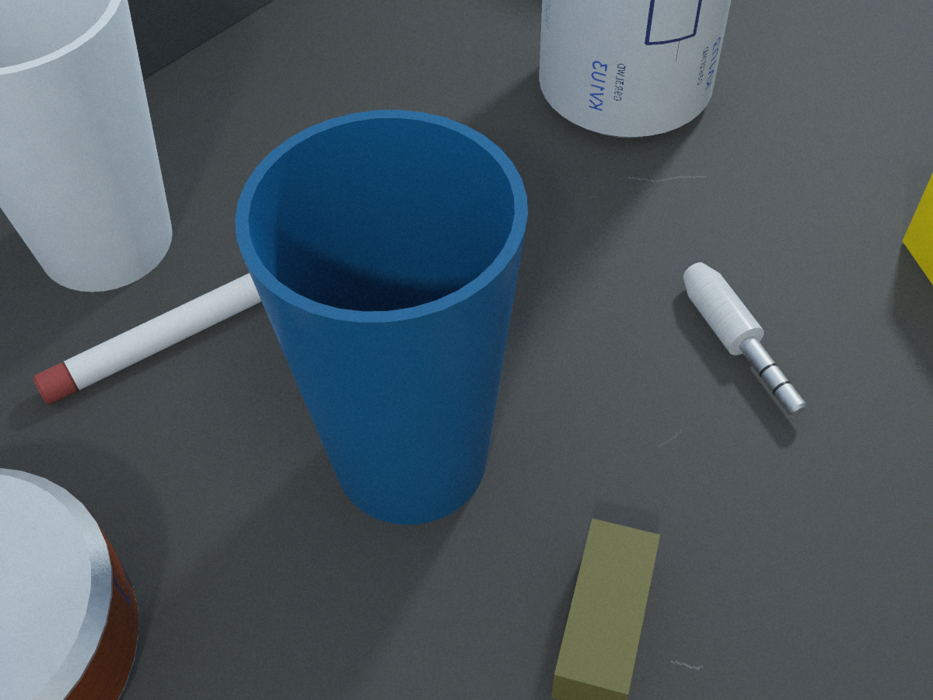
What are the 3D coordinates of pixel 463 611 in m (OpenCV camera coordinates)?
(-0.001, 0.074, 0.307)

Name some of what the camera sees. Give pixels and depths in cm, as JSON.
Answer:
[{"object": "block", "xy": [606, 614], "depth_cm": 28.7}, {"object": "pen", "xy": [146, 339], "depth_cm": 35.5}]

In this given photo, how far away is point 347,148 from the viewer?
27.1 cm

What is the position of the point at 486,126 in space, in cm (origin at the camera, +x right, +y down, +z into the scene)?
(0.8, -8.8, 42.7)

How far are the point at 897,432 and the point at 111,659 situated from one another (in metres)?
0.240

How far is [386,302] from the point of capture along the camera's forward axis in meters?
0.314

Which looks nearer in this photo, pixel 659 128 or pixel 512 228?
pixel 512 228

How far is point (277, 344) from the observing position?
365mm

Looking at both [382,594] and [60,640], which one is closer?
[60,640]

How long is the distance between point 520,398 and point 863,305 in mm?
123

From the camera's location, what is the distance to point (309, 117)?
0.432m

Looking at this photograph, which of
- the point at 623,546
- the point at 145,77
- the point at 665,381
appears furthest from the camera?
the point at 145,77

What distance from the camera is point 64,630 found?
0.269 metres

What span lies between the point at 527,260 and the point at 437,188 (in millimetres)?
109

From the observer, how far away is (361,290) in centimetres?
30.7

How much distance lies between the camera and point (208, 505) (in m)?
0.328

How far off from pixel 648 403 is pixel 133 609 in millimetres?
167

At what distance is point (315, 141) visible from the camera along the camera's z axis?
0.265 m
